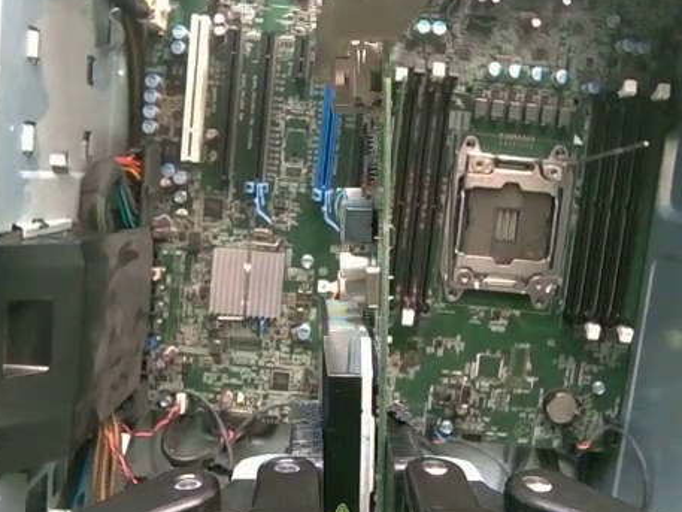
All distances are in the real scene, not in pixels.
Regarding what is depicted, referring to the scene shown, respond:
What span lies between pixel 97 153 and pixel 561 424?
32.9cm

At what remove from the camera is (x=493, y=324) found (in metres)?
0.377

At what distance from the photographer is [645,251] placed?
1.225ft

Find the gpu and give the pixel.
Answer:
(348,396)

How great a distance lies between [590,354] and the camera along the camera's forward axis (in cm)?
38.2

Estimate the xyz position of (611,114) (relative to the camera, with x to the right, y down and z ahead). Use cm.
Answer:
(16.5, -8.7, 35.9)

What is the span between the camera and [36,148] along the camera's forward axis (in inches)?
9.70

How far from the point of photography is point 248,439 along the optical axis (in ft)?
1.261

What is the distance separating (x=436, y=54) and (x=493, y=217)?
0.344ft

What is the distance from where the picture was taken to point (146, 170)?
0.339 metres

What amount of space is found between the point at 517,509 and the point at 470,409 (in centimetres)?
29.7

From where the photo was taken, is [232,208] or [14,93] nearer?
[14,93]

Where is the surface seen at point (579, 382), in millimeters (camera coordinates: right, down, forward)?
(154, 82, 384)

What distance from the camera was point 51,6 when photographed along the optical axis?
0.805 feet

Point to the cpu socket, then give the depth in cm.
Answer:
[505,224], 36.6 cm

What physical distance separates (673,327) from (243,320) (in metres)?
0.254

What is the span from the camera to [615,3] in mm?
353

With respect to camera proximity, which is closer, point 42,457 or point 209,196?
point 42,457

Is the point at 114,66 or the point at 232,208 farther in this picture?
the point at 232,208
